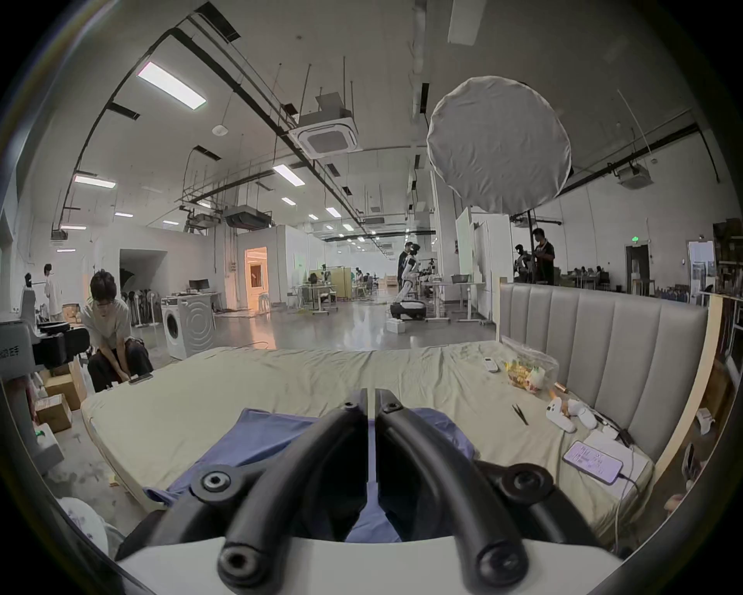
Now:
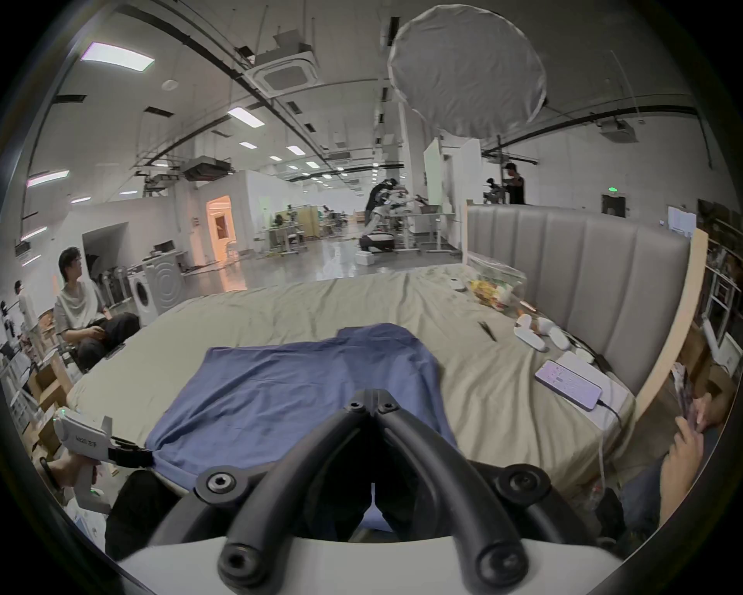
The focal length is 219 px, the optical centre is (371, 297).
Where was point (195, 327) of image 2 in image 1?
[228, 381]
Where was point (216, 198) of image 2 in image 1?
[254, 248]
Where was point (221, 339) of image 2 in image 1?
[257, 400]
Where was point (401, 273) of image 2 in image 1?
[436, 351]
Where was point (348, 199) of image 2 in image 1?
[379, 262]
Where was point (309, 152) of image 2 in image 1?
[345, 214]
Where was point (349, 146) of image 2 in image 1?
[383, 211]
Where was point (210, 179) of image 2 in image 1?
[250, 229]
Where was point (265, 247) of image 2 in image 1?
[297, 302]
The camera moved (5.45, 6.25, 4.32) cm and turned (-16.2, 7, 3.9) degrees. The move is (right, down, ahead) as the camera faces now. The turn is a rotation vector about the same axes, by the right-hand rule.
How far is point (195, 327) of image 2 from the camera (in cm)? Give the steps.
In image 1: (228, 381)
Lens distortion: too large to triangulate
Depth ≈ 78.2 cm
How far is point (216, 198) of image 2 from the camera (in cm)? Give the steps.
In image 1: (254, 248)
Lens distortion: too large to triangulate
Depth ≈ 566.4 cm
